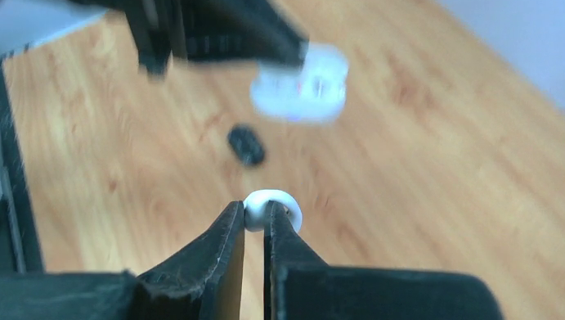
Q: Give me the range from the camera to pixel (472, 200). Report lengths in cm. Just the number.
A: 44.3
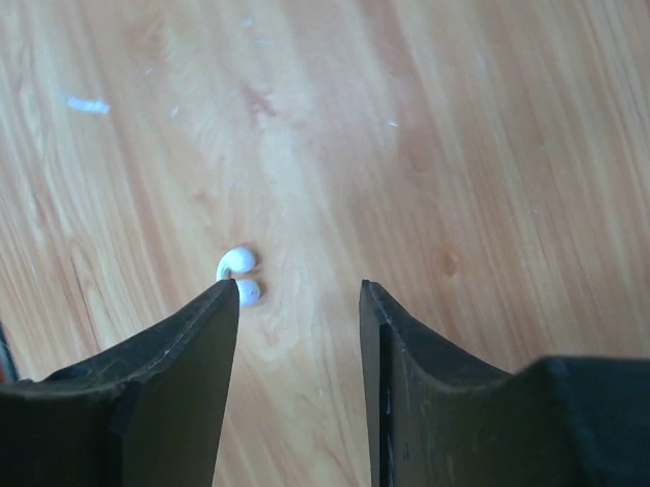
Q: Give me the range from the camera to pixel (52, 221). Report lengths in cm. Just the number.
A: 24.3
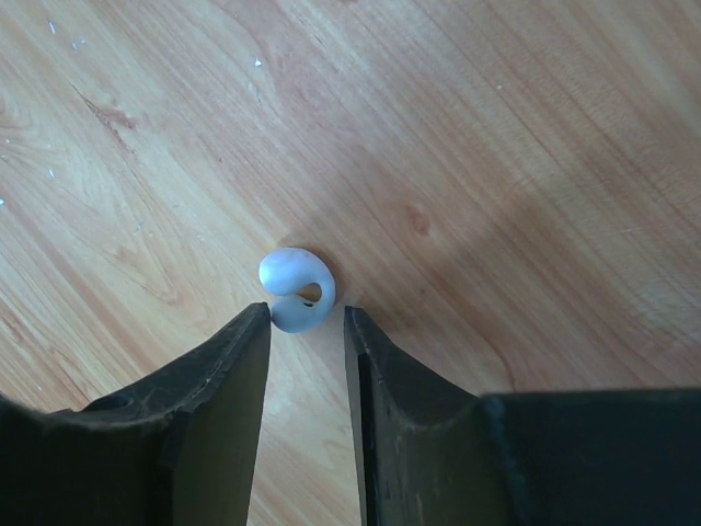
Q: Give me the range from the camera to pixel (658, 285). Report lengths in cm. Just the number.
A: 11.6
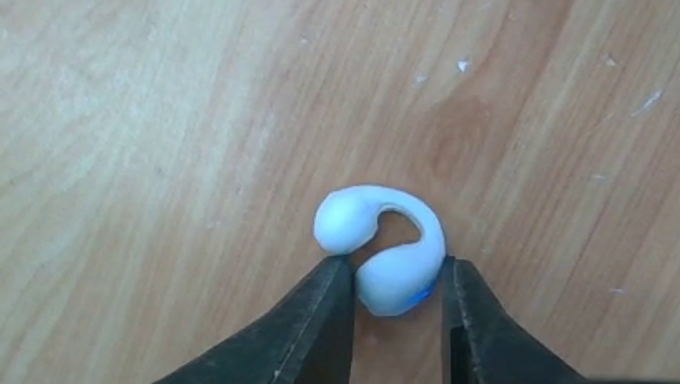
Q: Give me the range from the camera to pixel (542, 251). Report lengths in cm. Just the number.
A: 15.0
